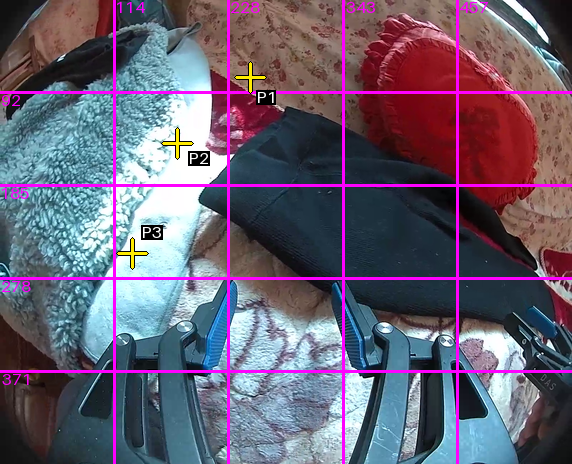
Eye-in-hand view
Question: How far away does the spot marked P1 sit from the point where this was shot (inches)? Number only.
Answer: 14.9

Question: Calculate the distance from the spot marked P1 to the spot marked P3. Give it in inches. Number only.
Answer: 16.5

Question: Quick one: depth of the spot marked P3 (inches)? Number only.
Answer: 6.1

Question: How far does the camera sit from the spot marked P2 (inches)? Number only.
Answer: 8.4

